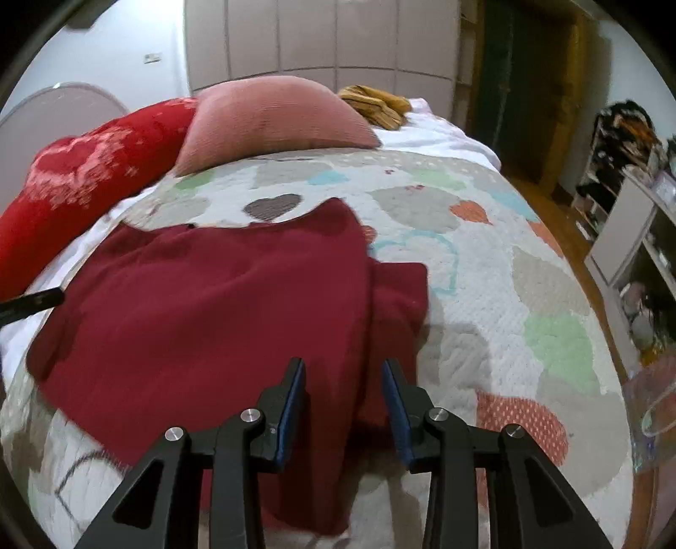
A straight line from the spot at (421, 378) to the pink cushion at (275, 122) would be 19.1 in long.
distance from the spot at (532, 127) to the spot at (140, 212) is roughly 120.2 in
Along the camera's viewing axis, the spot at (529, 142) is 69.8 in out.
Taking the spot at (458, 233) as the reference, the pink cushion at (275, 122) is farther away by 5.0 in.
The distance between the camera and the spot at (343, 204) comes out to 9.1 in.
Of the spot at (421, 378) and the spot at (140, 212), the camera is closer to the spot at (421, 378).
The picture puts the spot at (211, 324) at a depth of 6.4 in.
